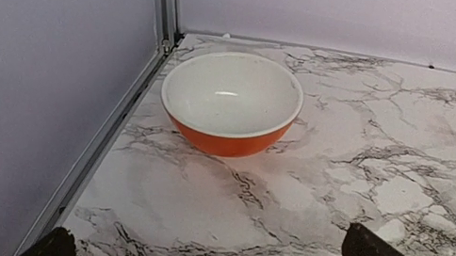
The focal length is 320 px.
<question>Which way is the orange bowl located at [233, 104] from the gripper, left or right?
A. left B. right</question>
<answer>B. right</answer>
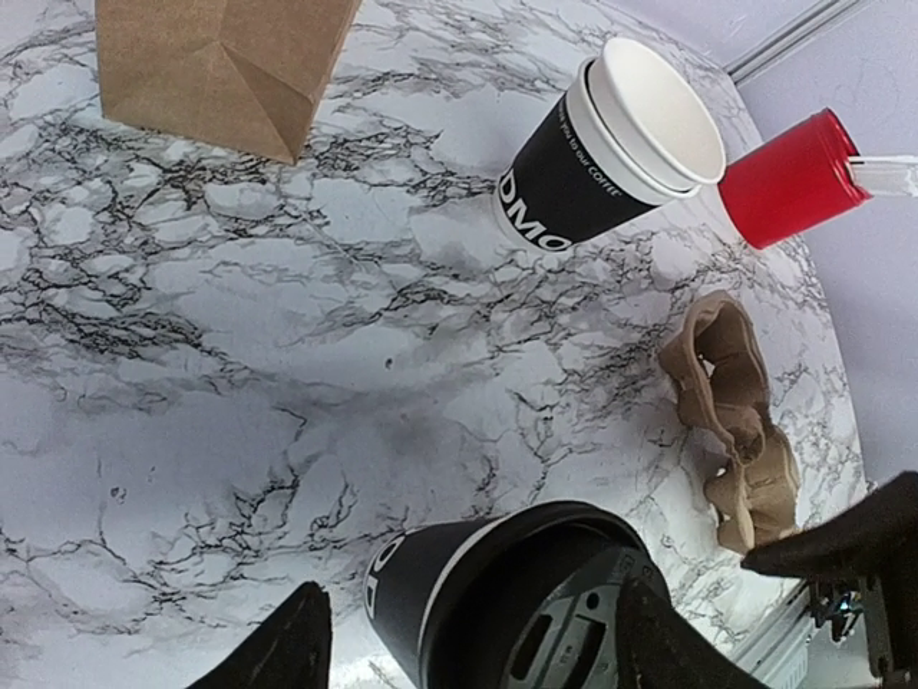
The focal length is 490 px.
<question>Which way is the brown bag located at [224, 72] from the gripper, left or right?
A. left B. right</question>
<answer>A. left</answer>
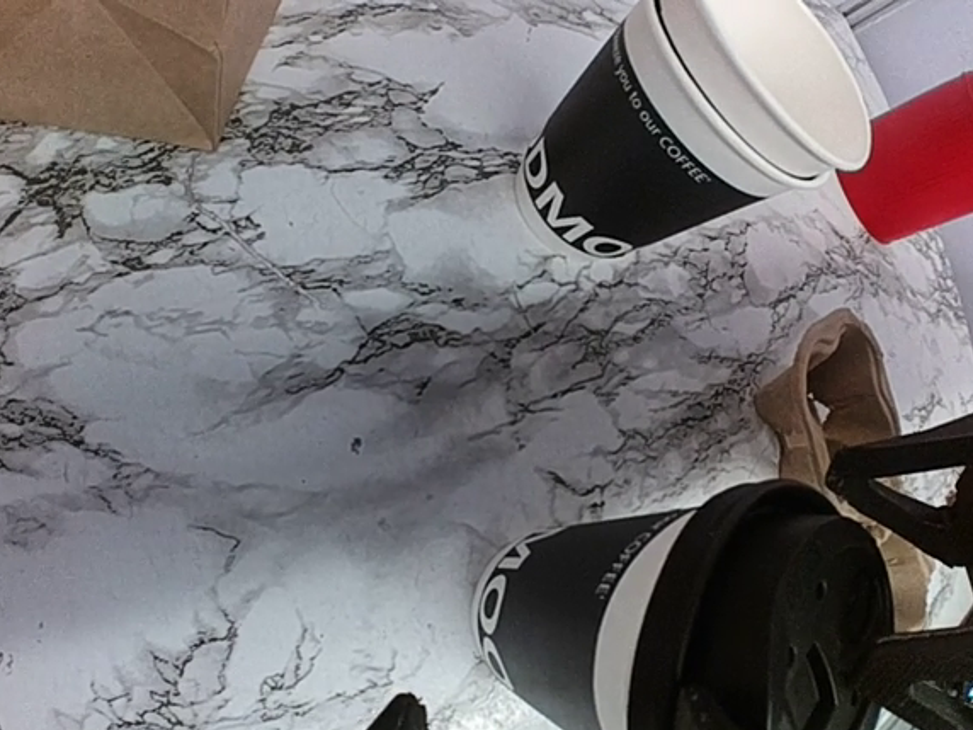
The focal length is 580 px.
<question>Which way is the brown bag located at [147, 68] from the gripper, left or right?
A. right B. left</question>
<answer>B. left</answer>
